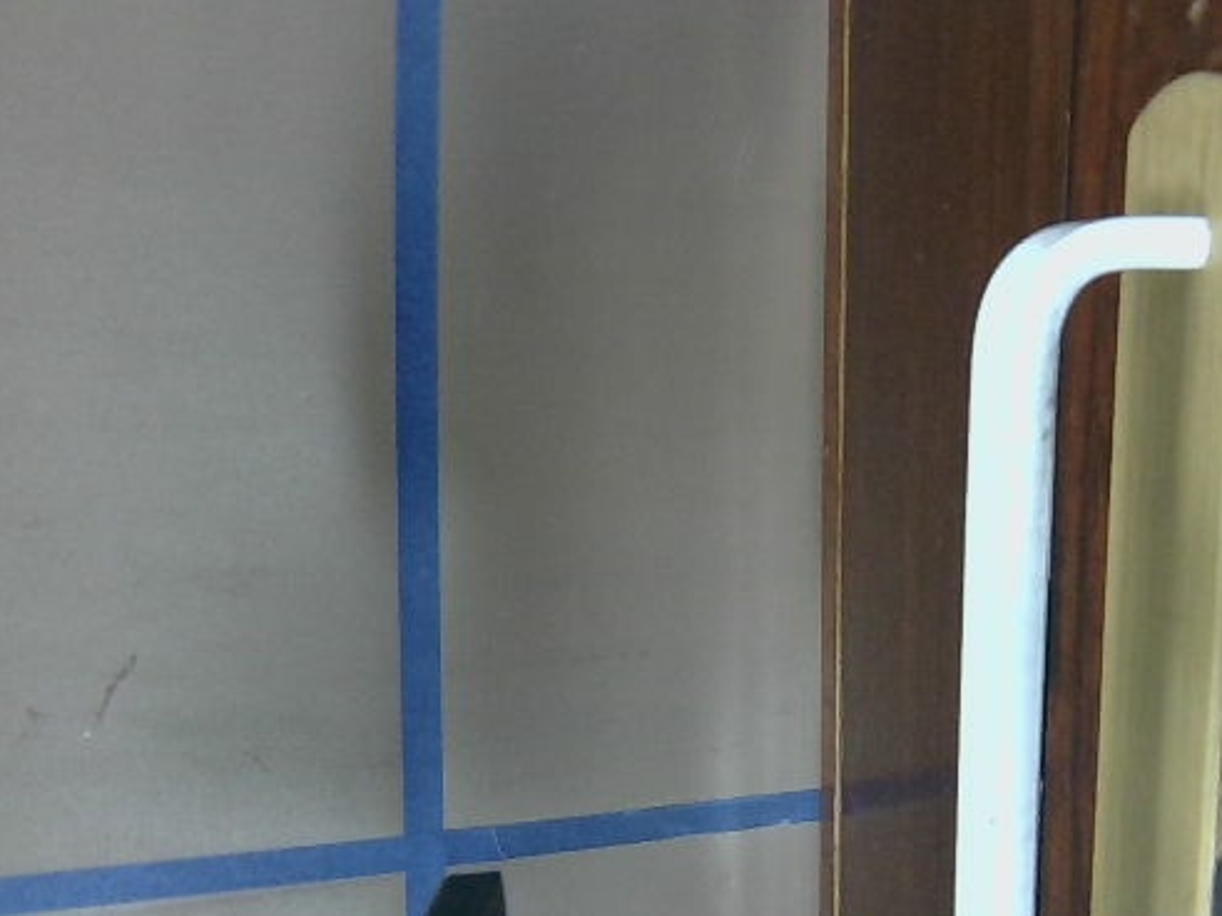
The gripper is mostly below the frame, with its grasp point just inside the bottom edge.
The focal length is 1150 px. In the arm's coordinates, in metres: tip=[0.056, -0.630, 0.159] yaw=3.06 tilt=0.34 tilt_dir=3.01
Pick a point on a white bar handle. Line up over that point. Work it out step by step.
White bar handle: pixel (1004, 670)
Spot straight below the gripper: (614, 621)
Offset right in the image ≈ 0.027 m
Offset up in the image ≈ 0.027 m (measured in the arm's xy plane; from this camera angle, the point appears below the landing spot)
Image right, in the arm's axes = (cos(yaw), sin(yaw)) = (cos(3.06), sin(3.06)) = (-0.997, 0.082)
Image up, in the arm's axes = (-sin(yaw), cos(yaw)) = (-0.082, -0.997)
Move = offset right * image right + offset up * image up = 0.027 * (-0.997, 0.082) + 0.027 * (-0.082, -0.997) = (-0.029, -0.025) m
New position = tip + move = (0.056, -0.630) + (-0.029, -0.025) = (0.027, -0.655) m
Length of the move = sqrt((-0.029)^2 + (-0.025)^2) = 0.038 m
Lined up before moving (within 0.02 m)? 0.038 >= 0.02, so no
